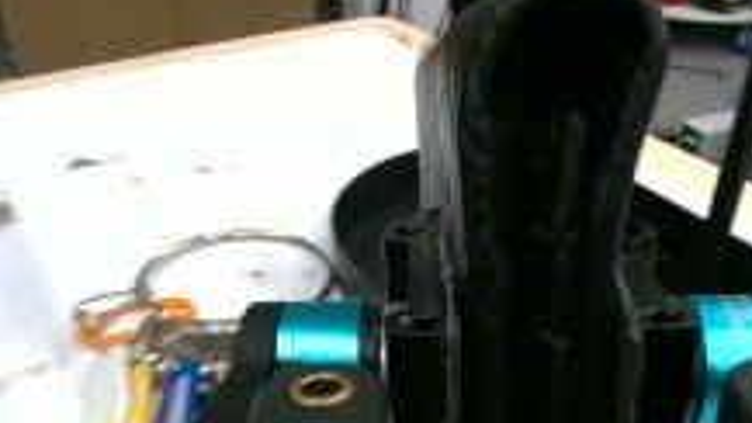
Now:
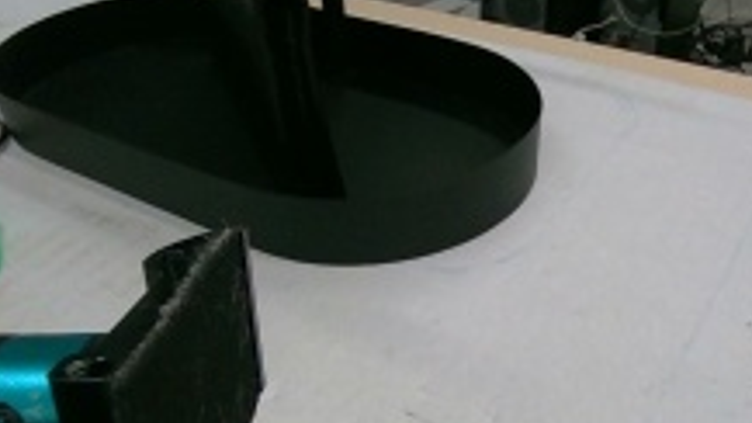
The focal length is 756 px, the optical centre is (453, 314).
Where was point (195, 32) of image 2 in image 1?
hidden
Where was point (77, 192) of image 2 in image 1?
hidden
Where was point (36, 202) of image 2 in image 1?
hidden
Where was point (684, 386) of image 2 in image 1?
out of view
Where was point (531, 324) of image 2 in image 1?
out of view
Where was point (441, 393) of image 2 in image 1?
out of view
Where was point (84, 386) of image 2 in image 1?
on the gripper
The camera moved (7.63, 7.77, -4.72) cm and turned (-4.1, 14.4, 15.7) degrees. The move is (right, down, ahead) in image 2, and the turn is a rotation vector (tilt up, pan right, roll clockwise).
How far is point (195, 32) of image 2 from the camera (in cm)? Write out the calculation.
In image 1: hidden, so can't triangulate
Depth by eye ≈ 45.8 cm
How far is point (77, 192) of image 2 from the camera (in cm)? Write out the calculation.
In image 1: hidden, so can't triangulate
Depth by eye ≈ 33.4 cm
